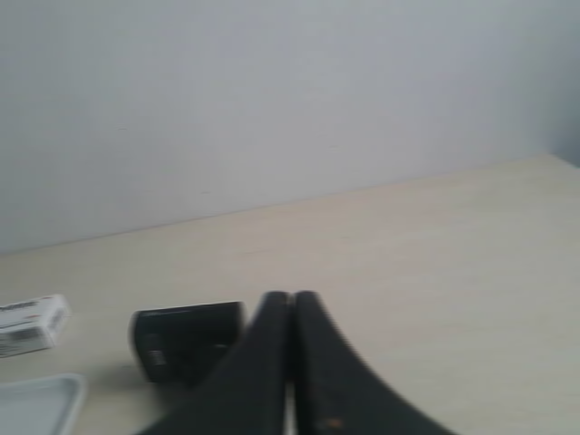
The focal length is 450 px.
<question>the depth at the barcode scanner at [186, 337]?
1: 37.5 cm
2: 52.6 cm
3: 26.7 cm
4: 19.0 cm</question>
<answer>1</answer>
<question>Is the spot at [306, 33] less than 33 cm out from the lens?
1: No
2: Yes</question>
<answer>1</answer>
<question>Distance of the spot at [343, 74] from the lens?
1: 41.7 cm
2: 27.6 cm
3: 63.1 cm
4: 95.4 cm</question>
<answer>3</answer>
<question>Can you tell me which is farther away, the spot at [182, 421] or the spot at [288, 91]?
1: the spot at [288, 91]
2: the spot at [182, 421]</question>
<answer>1</answer>
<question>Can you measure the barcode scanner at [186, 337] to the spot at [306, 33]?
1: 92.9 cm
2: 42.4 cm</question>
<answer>2</answer>
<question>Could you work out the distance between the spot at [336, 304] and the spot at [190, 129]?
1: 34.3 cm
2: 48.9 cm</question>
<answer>1</answer>
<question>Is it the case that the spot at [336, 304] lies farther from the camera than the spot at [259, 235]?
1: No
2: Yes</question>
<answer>1</answer>
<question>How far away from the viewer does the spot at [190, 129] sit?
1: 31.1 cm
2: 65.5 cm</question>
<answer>2</answer>
